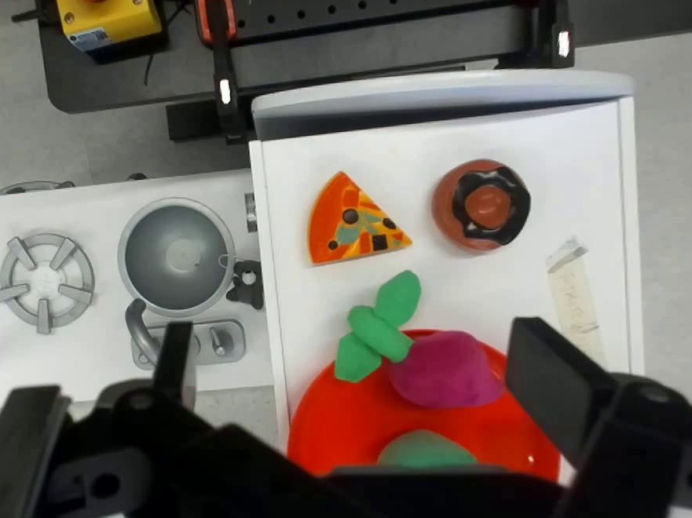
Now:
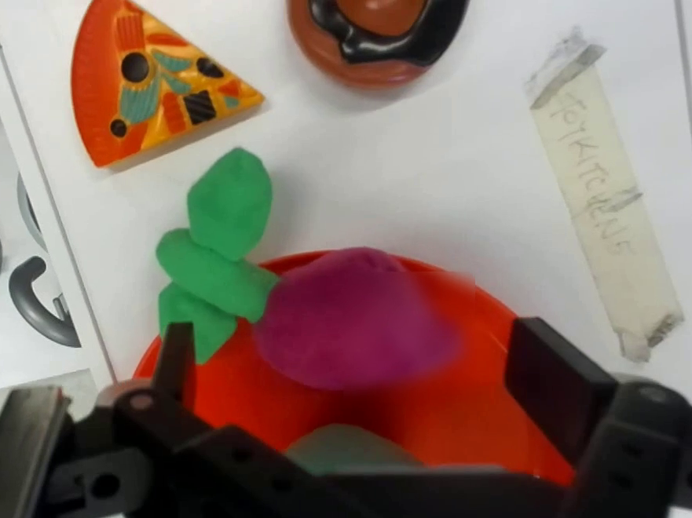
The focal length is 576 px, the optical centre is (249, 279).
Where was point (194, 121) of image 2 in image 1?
[375, 248]
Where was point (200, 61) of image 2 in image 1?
[384, 219]
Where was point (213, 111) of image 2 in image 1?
[386, 245]
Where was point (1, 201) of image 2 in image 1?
[102, 249]
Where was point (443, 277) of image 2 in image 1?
[496, 353]
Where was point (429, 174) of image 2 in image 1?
[490, 297]
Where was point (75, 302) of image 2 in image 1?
[275, 336]
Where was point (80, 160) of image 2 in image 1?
[300, 257]
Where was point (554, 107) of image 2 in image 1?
[559, 274]
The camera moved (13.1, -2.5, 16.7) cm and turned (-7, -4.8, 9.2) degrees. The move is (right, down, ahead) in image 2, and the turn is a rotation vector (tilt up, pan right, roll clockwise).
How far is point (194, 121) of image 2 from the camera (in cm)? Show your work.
Same point in image 1: (375, 248)
Lens distortion: small
Without the rotation = (375, 248) rotated by (7, 4.8, -9.2) degrees = (416, 151)
Parallax in x = 416 − 194 = 222 px
Pixels from centre = 416 − 249 = 167 px
Depth = (focal length × move right − pixels from centre × move ahead) / parallax = (576 × 13.1 − 167 × 16.7) / 222 = (7545.6 − 2788.9) / 222 = 4756.7 / 222 = 21.4 cm
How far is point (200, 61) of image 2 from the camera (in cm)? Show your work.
Same point in image 1: (384, 219)
Lens distortion: small
Without the rotation = (384, 219) rotated by (7, 4.8, -9.2) degrees = (422, 119)
Parallax in x = 422 − 200 = 222 px
Pixels from centre = 422 − 249 = 173 px
Depth = (focal length × move right − pixels from centre × move ahead) / parallax = (576 × 13.1 − 173 × 16.7) / 222 = (7545.6 − 2889.1) / 222 = 4656.5 / 222 = 21.0 cm
